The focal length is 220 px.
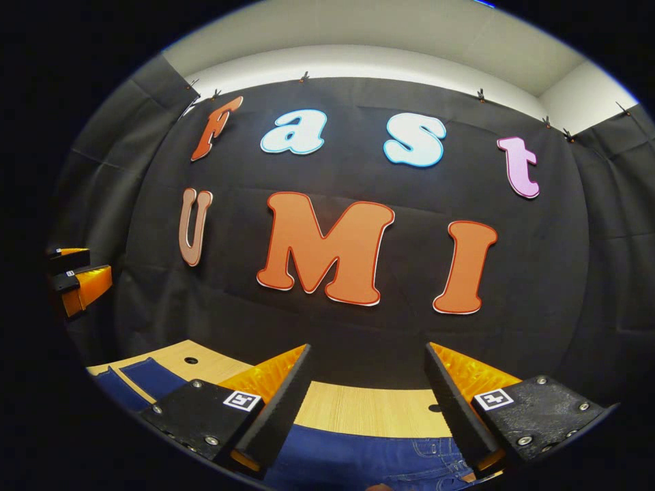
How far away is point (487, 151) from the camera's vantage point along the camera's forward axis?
483 mm

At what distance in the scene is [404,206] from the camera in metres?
0.525

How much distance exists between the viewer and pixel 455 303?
50.6 cm

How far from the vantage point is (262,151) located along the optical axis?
0.600 metres

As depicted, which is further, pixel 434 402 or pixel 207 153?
pixel 207 153

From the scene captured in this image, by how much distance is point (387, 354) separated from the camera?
0.552 m

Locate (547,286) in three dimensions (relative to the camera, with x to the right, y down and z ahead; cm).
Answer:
(74.7, 16.2, 44.7)

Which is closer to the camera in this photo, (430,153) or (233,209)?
(430,153)

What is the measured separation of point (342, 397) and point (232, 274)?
55.2 centimetres

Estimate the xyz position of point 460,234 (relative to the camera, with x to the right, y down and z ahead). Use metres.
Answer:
(0.350, -0.037, 0.501)

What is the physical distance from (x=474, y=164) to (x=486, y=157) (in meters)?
0.063

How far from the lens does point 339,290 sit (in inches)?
21.69

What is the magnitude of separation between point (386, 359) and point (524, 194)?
747 millimetres

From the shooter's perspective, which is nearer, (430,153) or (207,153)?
(430,153)

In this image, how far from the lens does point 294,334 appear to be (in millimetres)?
595

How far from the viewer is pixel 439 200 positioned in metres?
0.511

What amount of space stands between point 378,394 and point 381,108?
41.59 inches

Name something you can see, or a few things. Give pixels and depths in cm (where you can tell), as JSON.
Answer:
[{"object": "jeans", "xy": [146, 382]}, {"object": "table", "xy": [364, 409], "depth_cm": 46.5}]
